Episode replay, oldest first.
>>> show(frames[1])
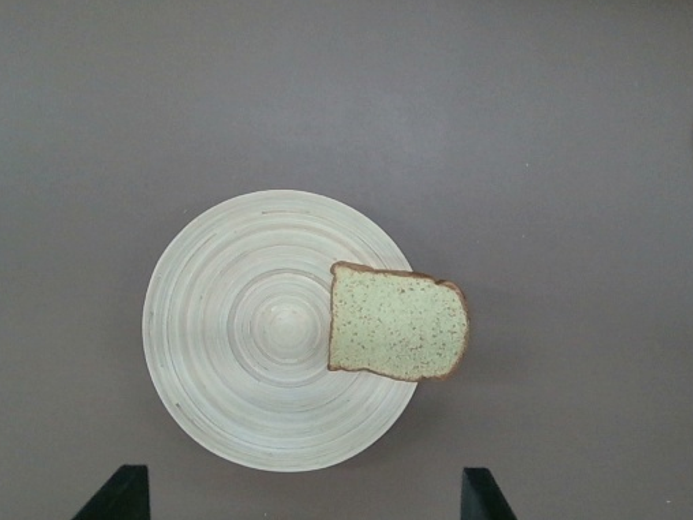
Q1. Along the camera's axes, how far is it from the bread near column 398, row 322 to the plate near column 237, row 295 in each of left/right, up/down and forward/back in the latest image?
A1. Left: 17.0 cm / up: 2.6 cm / forward: 4.6 cm

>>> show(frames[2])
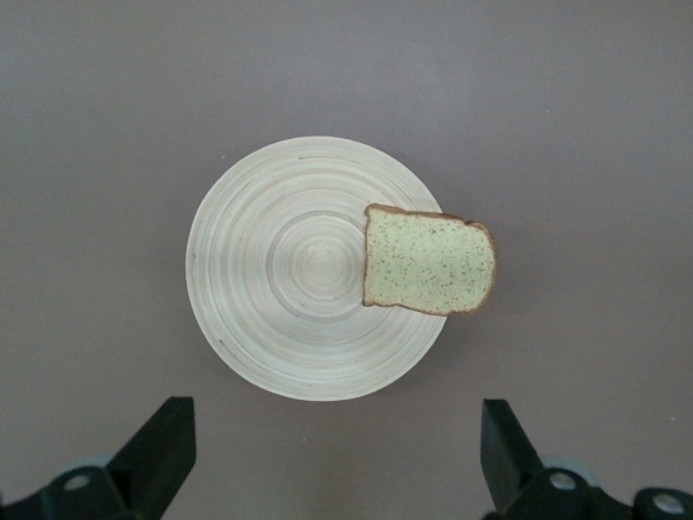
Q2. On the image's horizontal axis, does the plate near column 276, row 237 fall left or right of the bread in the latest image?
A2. Left

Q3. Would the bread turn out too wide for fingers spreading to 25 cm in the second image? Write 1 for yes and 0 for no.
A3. 0

